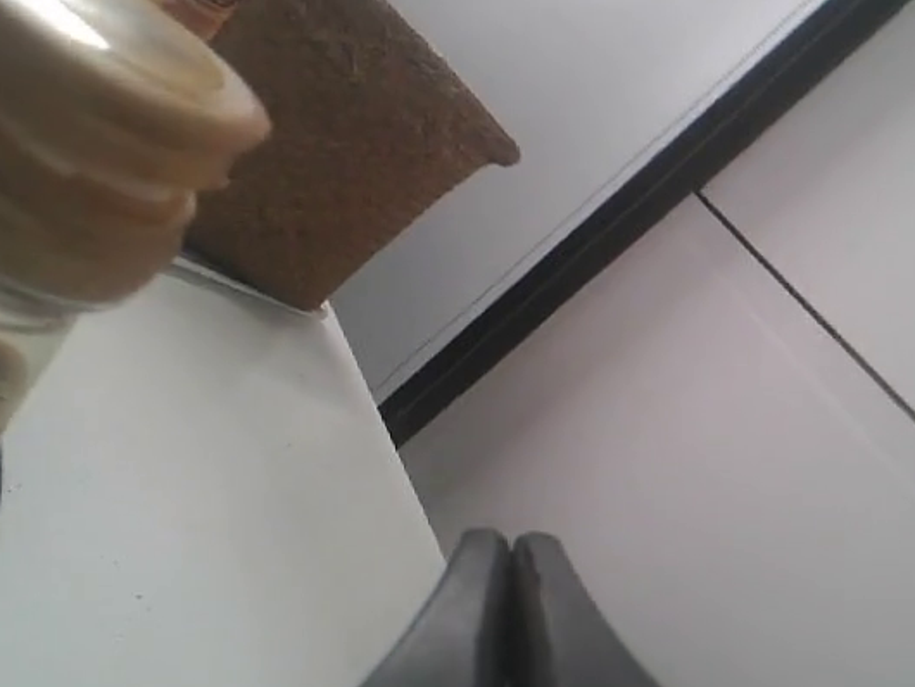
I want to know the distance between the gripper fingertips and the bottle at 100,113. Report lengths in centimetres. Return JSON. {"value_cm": 7.9}
